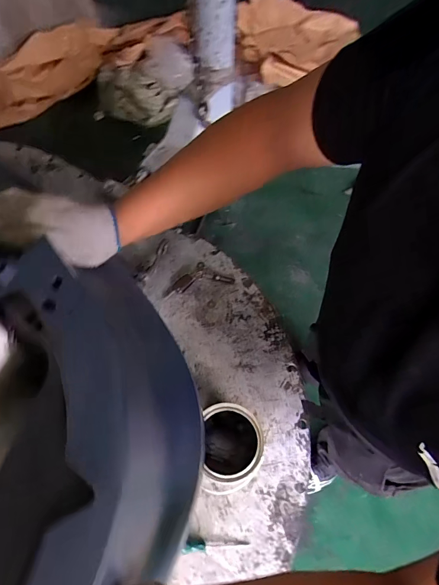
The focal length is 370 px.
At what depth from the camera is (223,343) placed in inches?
40.91

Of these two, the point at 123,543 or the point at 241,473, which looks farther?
the point at 241,473

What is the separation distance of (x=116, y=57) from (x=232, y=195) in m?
2.181

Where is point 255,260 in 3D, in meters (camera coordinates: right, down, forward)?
(0.178, -0.155, 1.796)

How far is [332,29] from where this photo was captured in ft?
7.094

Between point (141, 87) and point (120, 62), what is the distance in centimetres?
20.7

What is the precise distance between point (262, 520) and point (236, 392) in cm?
30.0

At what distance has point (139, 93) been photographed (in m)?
2.087

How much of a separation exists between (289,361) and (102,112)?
6.246 feet

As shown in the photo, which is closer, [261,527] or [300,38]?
[261,527]

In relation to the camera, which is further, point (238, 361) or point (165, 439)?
point (238, 361)

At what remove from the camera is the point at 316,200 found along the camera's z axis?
1778mm

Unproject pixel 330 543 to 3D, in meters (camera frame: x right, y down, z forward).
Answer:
(0.368, 0.834, 1.213)

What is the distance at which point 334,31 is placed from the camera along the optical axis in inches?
85.72

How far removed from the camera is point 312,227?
184.7 centimetres

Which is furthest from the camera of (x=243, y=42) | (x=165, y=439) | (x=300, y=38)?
(x=300, y=38)

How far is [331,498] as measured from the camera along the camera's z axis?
1.293 metres

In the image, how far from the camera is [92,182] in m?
1.346

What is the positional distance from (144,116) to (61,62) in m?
0.687

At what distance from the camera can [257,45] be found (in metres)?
2.149

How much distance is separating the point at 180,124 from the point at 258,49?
1.324 metres

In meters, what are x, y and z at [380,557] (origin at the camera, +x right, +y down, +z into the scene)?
(0.491, 0.812, 1.120)

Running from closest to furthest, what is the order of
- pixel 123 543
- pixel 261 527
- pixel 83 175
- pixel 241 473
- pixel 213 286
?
pixel 123 543 → pixel 241 473 → pixel 261 527 → pixel 213 286 → pixel 83 175
